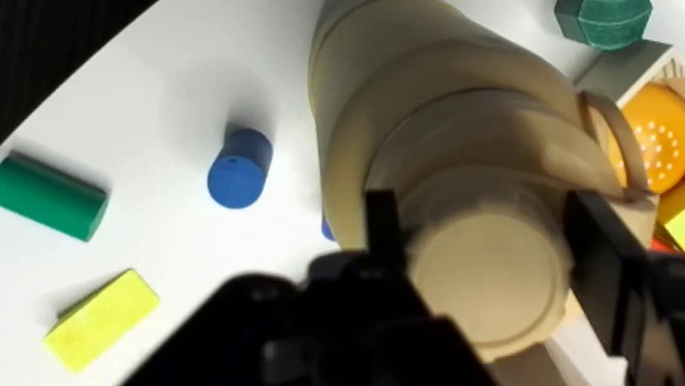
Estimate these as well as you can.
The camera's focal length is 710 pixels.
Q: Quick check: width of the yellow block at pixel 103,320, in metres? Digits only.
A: 0.033
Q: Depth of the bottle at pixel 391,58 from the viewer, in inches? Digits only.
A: 9.2
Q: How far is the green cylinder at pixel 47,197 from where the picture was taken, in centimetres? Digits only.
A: 40.4
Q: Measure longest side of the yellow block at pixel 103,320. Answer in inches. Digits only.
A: 2.7
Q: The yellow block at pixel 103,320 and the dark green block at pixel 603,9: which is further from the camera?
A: yellow block
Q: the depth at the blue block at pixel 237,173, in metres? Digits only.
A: 0.367
